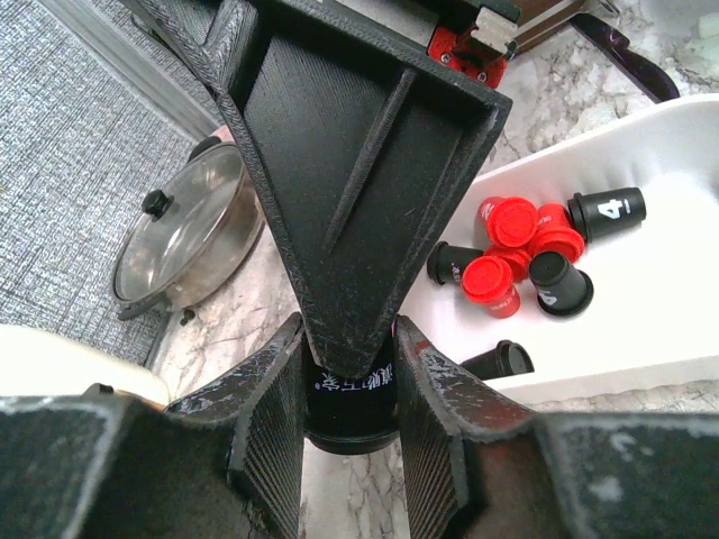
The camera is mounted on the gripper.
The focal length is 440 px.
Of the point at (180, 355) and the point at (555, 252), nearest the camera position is the point at (555, 252).
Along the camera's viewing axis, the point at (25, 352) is 42.7 centimetres out.
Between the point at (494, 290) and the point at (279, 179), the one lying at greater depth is the point at (494, 290).
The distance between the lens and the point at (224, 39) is 9.3 centimetres.
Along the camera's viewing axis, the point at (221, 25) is 9.3 centimetres out.
